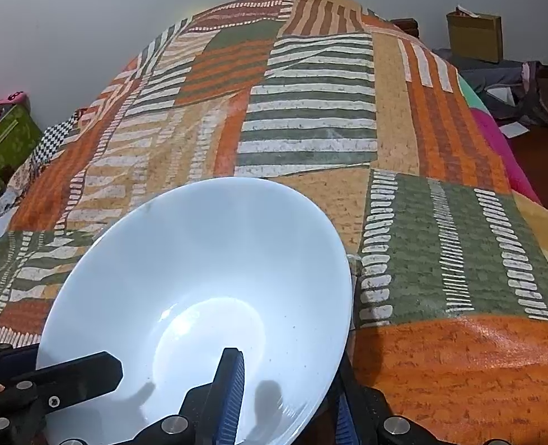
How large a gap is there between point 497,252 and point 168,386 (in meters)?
0.173

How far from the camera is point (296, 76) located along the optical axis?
1.134ft

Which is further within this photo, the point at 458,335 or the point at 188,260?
the point at 188,260

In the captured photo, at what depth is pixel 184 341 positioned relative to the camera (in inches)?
6.26

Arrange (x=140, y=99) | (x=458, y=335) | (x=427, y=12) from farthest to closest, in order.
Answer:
(x=427, y=12) > (x=140, y=99) > (x=458, y=335)

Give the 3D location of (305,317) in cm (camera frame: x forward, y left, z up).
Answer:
(13.0, -1.2, -3.7)

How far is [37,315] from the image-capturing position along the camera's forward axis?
21.6 centimetres

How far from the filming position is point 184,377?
0.476 feet

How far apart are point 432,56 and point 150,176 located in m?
0.354

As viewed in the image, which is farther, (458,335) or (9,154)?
(9,154)

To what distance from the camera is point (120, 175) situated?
0.349m

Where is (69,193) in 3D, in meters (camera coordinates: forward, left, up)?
(0.362, 0.242, 0.043)

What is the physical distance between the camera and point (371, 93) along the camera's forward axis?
0.317 metres

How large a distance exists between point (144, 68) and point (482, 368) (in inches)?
23.27

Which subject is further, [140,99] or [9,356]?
[140,99]

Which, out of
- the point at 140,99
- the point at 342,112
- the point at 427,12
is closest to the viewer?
the point at 342,112

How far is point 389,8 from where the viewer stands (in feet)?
3.936

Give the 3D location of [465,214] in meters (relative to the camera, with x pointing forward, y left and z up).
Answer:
(0.174, -0.107, 0.008)

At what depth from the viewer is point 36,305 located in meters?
0.226

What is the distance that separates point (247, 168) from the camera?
0.987 feet

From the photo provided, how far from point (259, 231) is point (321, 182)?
7.8cm

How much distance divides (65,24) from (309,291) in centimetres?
172.0

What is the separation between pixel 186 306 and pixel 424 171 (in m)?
0.176
